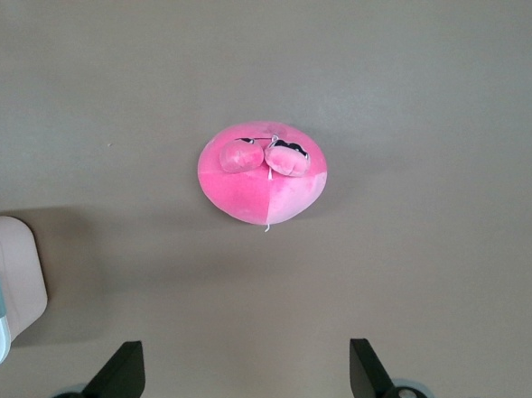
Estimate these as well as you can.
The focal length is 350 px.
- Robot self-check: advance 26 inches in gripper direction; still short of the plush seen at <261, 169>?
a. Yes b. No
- b.
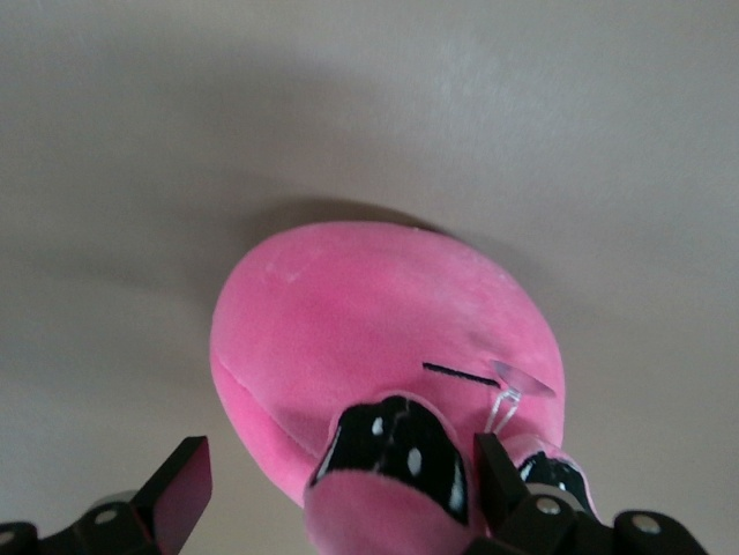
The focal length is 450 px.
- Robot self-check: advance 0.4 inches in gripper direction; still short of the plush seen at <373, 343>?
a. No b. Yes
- b.
